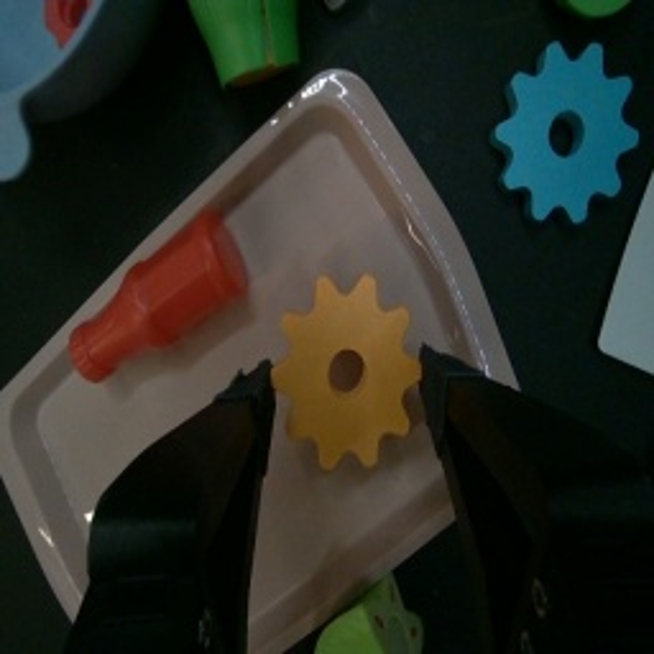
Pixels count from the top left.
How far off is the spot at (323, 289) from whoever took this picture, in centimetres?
Estimated at 12.5 centimetres.
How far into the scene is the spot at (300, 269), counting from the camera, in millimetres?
168 millimetres from the camera.
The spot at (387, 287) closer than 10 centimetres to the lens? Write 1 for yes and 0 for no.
0
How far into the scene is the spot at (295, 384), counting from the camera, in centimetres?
Maybe 12.5 centimetres.
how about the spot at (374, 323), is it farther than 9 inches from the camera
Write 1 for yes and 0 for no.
0
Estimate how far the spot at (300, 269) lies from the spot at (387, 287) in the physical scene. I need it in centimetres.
My estimate is 3.6 centimetres.
